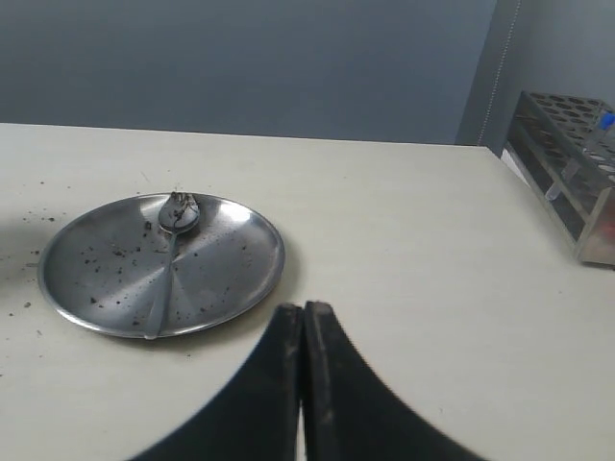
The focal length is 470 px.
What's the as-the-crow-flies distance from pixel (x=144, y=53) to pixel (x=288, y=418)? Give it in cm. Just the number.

94.4

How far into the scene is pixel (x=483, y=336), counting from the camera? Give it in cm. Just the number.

38.4

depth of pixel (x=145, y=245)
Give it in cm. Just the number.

44.2

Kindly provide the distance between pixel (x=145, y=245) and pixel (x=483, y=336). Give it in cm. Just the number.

30.6

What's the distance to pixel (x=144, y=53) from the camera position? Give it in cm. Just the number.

90.2

